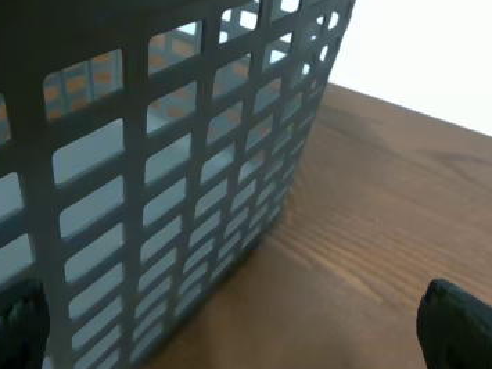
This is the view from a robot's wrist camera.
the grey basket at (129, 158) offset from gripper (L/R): left: 3.3 cm
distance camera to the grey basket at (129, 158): 15.0 cm
